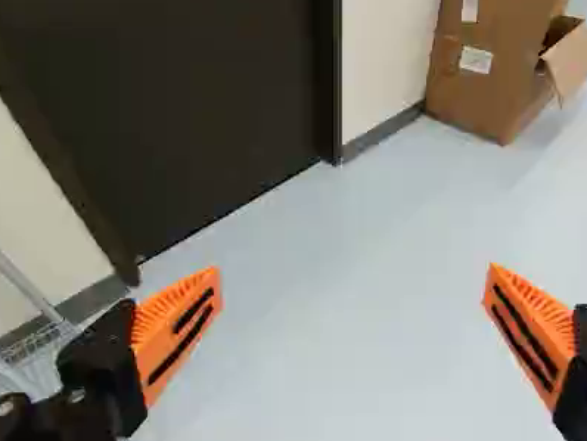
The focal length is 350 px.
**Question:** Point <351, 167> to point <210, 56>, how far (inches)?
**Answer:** 30 inches.

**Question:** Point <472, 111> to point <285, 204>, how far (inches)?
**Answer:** 40 inches.

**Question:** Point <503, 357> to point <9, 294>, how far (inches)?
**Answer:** 50 inches.

